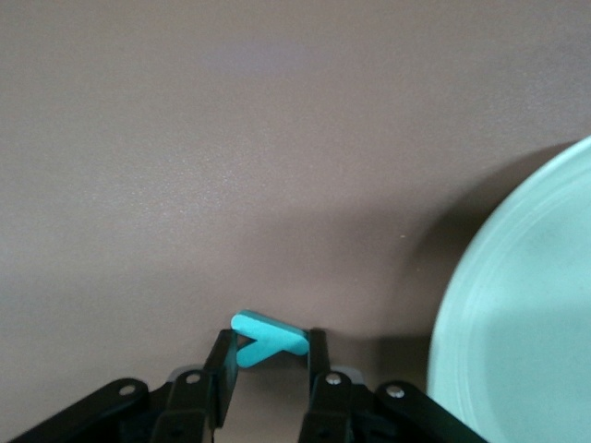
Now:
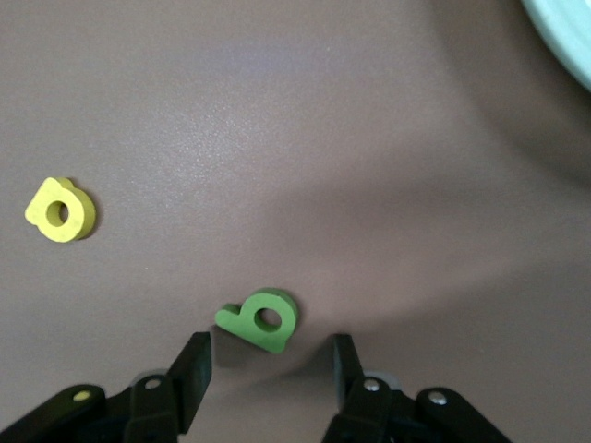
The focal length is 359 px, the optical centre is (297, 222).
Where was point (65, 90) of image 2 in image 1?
[55, 362]
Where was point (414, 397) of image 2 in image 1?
on the gripper
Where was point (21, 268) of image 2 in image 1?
out of view
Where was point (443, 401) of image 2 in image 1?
on the gripper
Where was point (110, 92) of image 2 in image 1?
[95, 375]
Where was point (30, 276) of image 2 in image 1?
out of view
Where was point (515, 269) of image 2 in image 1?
out of view
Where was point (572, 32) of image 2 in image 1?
out of view
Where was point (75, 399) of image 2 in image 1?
on the gripper
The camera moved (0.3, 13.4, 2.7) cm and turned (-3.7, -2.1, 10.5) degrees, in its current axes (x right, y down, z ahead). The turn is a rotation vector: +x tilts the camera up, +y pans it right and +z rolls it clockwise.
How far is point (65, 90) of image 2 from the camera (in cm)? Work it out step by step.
Match in image 1: (55, 362)
Lens distortion: small
With the camera's turn undone = (55, 362) rotated by (3.7, 2.1, -10.5) degrees = (105, 372)
Shift in y = 372 - 90 = 282 px
Pixels from centre = 372 - 222 = 150 px
Depth = (focal length * move down - pixels from centre * move ahead) / shift = (359 * 13.4 - 150 * 2.7) / 282 = (4810.6 - 405) / 282 = 4405.6 / 282 = 15.6 cm
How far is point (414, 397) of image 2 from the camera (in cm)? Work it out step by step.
Match in image 1: it moves with the camera, so can't triangulate
Estimated depth: about 15.4 cm
